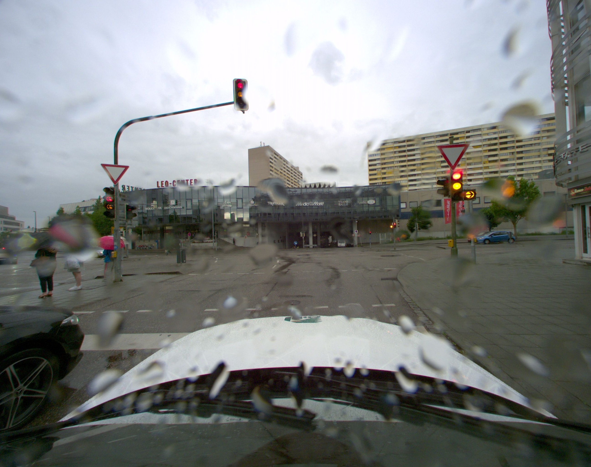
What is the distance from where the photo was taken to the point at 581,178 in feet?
28.1

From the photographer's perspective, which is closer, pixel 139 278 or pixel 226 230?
pixel 139 278

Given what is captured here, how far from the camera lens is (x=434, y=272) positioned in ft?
26.1

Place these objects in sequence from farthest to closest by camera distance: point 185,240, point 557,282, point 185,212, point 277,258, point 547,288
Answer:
point 185,240
point 185,212
point 277,258
point 557,282
point 547,288

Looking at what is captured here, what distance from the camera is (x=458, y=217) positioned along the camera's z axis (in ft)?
141

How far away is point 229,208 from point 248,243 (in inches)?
368

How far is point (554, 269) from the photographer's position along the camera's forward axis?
7521mm

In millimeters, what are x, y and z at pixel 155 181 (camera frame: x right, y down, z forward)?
(-5536, -1937, 8515)

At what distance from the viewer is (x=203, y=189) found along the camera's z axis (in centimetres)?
4233

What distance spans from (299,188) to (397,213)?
21.0 metres

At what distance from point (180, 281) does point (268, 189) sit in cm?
3874

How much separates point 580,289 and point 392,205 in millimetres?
43370

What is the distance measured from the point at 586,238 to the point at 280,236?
50628mm

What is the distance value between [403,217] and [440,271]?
47891 millimetres

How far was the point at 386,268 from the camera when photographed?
9551 mm

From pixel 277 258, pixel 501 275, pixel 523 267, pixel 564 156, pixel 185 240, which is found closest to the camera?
pixel 501 275

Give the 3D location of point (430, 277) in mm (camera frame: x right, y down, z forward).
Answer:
(4296, 1463, 7256)

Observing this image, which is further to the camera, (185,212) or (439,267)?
(185,212)

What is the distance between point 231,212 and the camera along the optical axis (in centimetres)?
4320

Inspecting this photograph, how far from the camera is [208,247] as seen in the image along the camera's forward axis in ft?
139

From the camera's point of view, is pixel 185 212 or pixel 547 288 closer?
pixel 547 288

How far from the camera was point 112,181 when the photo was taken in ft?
26.0

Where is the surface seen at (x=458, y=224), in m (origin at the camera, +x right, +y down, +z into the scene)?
(30.92, -1.53, 43.09)
